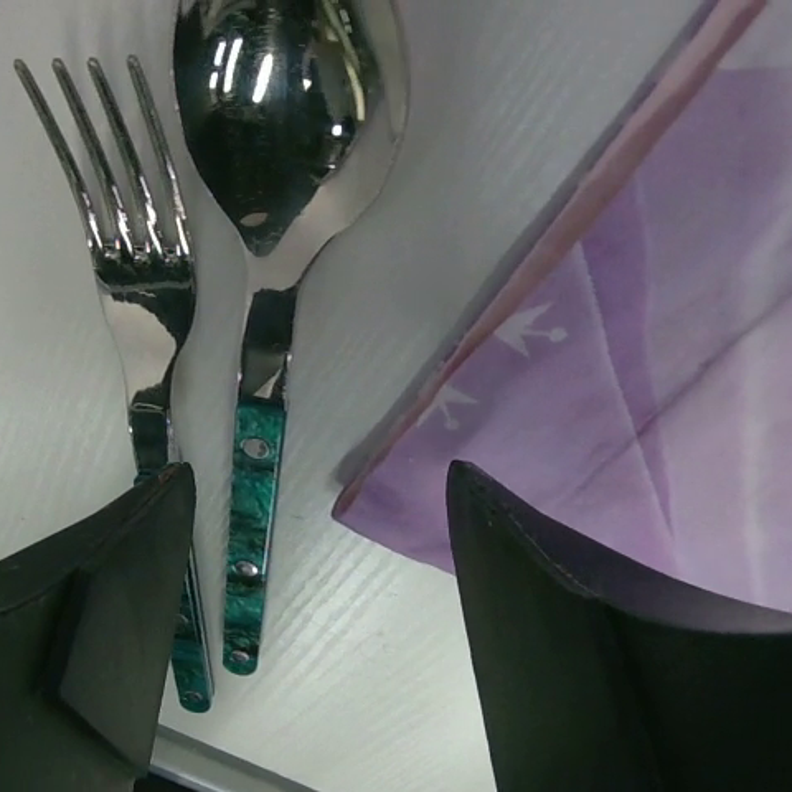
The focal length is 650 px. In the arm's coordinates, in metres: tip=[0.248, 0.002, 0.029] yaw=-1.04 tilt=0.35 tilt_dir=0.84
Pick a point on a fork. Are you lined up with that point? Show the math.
Fork: pixel (142, 263)
Going straight down, the gripper lands at: (325, 438)
Gap right in the image ≈ -0.040 m
Gap up in the image ≈ 0.046 m
Image right, in the arm's axes = (cos(yaw), sin(yaw)) = (cos(-1.04), sin(-1.04)) = (0.506, -0.862)
Image up, in the arm's axes = (-sin(yaw), cos(yaw)) = (0.862, 0.506)
Move = gap right × image right + gap up × image up = -0.040 × (0.506, -0.862) + 0.046 × (0.862, 0.506) = (0.019, 0.058) m
Goal = tip + move = (0.248, 0.002) + (0.019, 0.058) = (0.267, 0.060) m
Length of the move = √(0.019² + 0.058²) = 0.061 m
Lined up (within 0.02 m)? 0.061 ≥ 0.02, so no
